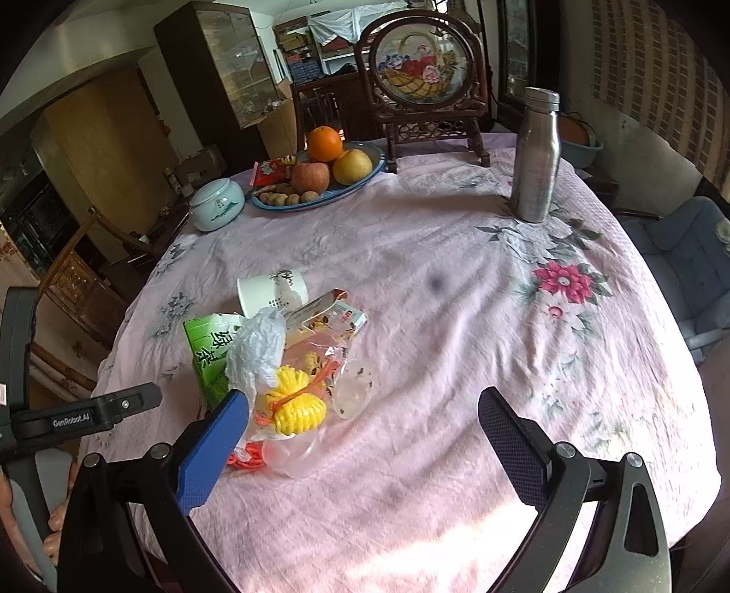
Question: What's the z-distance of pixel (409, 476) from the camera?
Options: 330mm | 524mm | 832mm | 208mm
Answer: 208mm

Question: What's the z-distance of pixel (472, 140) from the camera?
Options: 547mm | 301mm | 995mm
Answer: 547mm

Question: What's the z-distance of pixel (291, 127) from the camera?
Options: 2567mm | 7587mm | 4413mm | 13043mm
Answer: 2567mm

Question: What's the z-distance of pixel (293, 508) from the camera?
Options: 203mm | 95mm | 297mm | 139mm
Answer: 203mm

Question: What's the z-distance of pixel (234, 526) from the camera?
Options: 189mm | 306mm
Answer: 189mm

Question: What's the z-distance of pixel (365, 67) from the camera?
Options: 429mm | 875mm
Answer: 429mm

